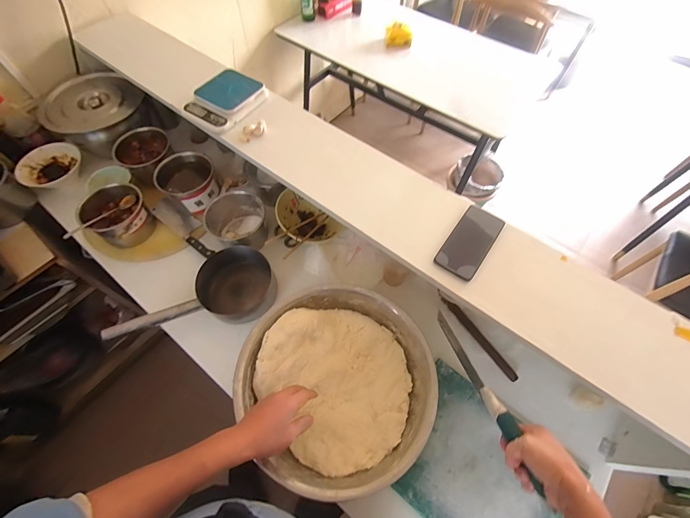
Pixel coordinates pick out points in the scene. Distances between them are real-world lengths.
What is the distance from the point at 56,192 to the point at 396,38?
131.7 centimetres

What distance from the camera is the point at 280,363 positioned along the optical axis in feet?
2.137

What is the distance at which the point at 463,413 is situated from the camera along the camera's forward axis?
0.681m

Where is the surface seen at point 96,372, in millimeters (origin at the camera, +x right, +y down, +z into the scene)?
(-925, 424, 1202)

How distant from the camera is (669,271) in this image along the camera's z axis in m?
1.188

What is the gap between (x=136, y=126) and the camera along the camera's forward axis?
93.9 centimetres

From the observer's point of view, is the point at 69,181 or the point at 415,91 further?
the point at 415,91

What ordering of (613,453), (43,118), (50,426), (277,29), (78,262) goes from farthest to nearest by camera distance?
(277,29), (50,426), (78,262), (43,118), (613,453)

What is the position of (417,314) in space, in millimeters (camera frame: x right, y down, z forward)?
(173, 133, 771)

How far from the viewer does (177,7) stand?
1.098 m

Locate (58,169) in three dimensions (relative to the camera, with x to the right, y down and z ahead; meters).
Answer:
(-0.848, -0.265, 0.959)

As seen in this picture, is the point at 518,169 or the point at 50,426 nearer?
the point at 50,426

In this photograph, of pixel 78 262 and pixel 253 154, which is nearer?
pixel 253 154

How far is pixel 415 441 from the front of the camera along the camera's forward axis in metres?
0.575

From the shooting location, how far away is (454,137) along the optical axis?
6.466ft

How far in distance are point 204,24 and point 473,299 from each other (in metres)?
1.338

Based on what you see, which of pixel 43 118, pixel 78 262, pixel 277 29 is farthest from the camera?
pixel 277 29

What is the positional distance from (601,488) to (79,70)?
161.7 centimetres

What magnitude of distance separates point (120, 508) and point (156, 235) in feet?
2.277

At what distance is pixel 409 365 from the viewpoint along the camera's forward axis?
699mm

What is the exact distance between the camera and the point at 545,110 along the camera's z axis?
2065 mm

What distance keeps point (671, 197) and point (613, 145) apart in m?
0.504

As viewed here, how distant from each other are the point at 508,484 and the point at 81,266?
1293 millimetres
